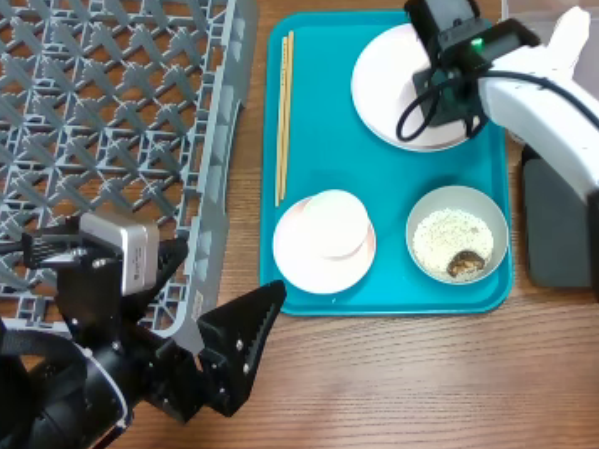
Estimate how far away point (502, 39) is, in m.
0.665
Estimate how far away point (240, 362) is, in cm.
48.1
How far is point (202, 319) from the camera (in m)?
0.444
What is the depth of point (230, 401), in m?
0.457
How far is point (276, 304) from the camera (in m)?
0.499
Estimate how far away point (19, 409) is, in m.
0.383
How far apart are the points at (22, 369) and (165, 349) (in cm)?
7.6
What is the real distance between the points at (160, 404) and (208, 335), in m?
0.069
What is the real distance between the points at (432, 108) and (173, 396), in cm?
48.9
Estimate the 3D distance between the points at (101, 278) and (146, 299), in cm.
6.4
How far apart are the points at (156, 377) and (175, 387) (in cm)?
1.4
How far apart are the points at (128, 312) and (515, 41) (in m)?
0.390
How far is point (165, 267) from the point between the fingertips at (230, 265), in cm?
5.3
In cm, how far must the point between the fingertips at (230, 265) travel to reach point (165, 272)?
5.3
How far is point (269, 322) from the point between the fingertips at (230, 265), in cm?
6.1
